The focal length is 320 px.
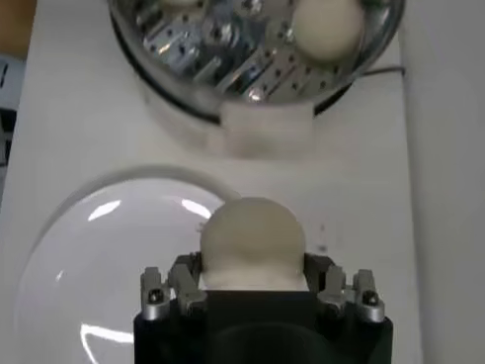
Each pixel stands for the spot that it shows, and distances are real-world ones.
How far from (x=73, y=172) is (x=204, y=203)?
0.19 meters

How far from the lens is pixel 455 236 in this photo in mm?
444

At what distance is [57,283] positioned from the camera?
404 mm

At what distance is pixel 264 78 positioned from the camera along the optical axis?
353 millimetres

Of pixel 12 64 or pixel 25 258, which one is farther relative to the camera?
pixel 12 64

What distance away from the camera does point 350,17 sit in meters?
0.33

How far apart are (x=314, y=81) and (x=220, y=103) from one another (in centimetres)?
13.0

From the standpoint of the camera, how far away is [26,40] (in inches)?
48.39

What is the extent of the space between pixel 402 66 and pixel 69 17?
21.48 inches

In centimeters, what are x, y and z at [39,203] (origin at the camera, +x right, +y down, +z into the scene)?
(-27.5, 2.9, 43.1)

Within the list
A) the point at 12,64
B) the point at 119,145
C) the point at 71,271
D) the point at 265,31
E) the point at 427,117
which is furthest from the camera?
the point at 12,64

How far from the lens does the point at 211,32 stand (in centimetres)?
35.2

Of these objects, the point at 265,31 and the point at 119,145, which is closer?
the point at 265,31

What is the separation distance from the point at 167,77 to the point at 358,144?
340mm

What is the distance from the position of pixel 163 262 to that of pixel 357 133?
0.36 metres

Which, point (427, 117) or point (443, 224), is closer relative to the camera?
point (443, 224)

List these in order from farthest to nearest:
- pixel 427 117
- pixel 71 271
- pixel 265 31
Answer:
1. pixel 427 117
2. pixel 71 271
3. pixel 265 31

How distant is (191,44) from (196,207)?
20.9 centimetres

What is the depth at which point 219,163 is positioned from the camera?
479 millimetres

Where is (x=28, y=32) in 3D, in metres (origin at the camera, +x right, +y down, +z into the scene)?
(-0.837, -0.583, 1.237)

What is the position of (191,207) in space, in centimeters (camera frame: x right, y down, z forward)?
(-7.0, 3.6, 44.4)

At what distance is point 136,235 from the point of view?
0.43 m

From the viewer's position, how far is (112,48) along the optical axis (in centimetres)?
48.8
